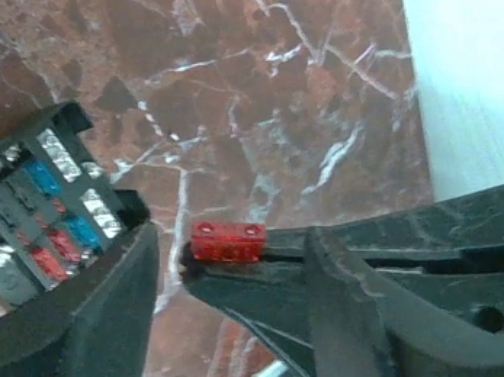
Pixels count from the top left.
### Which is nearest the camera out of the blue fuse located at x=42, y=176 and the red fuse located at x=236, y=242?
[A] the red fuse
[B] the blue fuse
A

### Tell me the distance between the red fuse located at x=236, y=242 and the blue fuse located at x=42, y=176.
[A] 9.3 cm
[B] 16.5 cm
B

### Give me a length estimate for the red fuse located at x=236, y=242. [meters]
0.019 m

